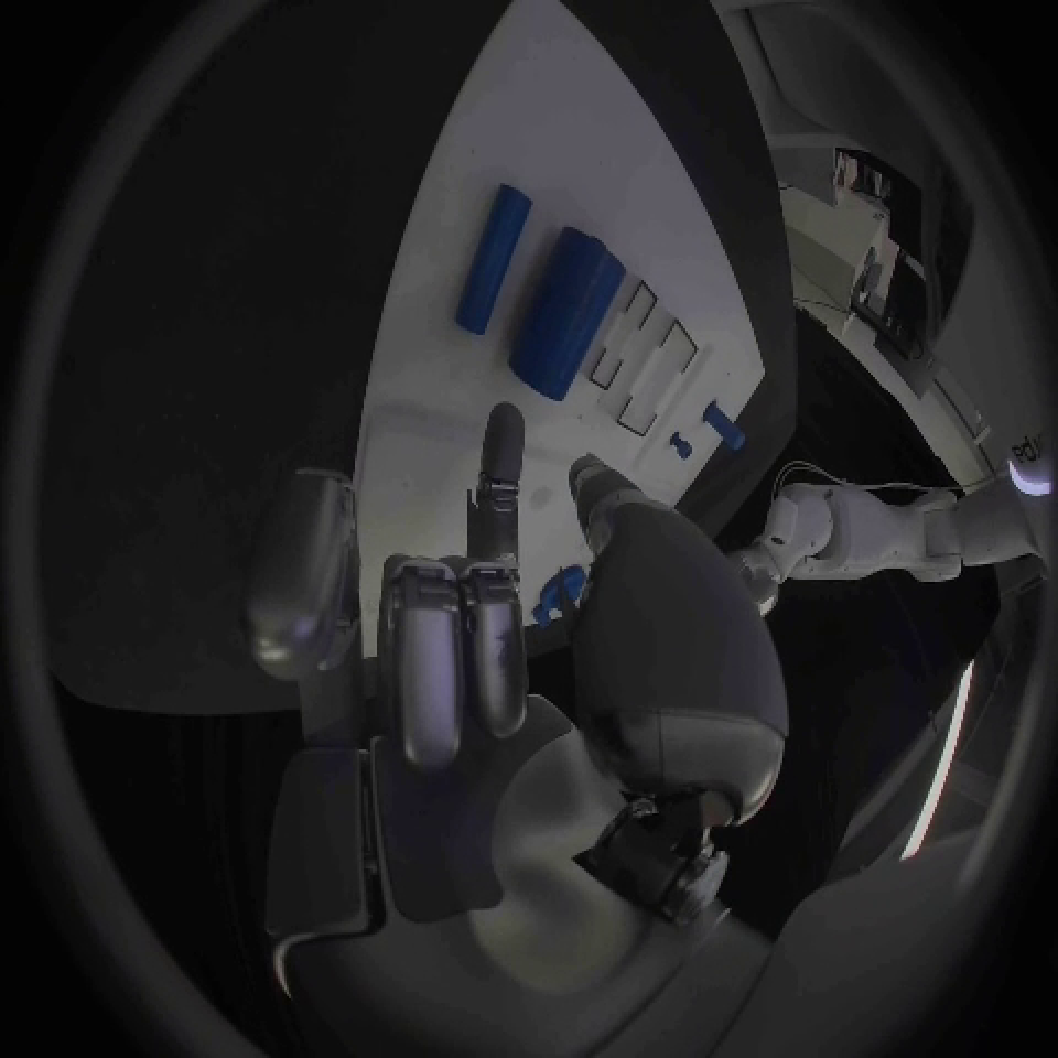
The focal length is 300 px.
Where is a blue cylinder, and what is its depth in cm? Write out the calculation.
Position in the image: (583, 276)
Opposite edges: (531, 384), (599, 240)
Apparent size = √((599 - 531)² + (384 - 240)²) = 159 px
True size ≈ 6.0 cm
Distance from the camera = focal length × true size / apparent size = 300 × 6.0 / 159 = 11.3 cm
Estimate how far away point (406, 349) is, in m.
0.12
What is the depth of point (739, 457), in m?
0.39
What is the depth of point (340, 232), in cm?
8.0
